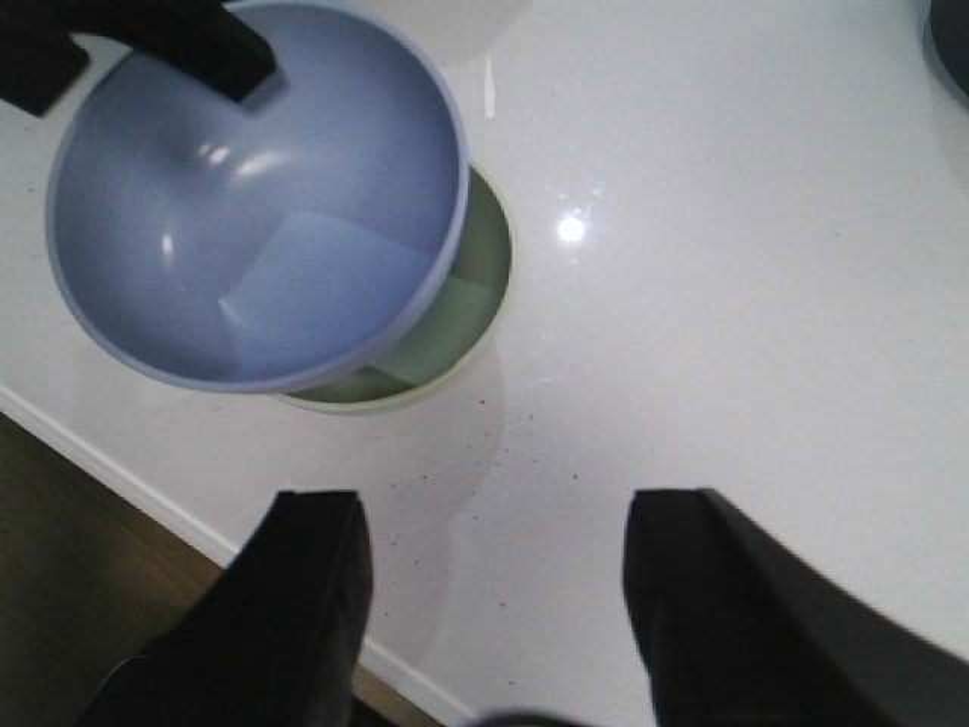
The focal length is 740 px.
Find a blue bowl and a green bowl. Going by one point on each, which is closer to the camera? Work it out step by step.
Blue bowl: pixel (256, 196), depth ≈ 29.4 cm
Green bowl: pixel (454, 326), depth ≈ 32.8 cm
Depths: 29.4 < 32.8
Answer: blue bowl
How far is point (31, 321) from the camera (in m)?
0.37
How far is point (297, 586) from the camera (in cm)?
9.0
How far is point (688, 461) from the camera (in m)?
0.33
